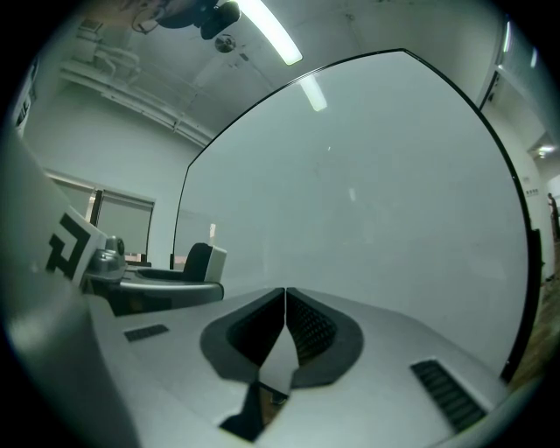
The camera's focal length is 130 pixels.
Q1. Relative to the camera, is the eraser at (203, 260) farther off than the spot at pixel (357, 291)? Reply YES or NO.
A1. NO

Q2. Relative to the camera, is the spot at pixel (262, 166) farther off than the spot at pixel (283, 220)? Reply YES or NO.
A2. YES

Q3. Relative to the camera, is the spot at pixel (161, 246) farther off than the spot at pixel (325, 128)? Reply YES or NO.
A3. YES

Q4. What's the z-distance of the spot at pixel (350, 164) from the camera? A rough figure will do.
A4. About 186 mm

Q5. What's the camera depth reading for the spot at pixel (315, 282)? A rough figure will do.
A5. About 183 mm

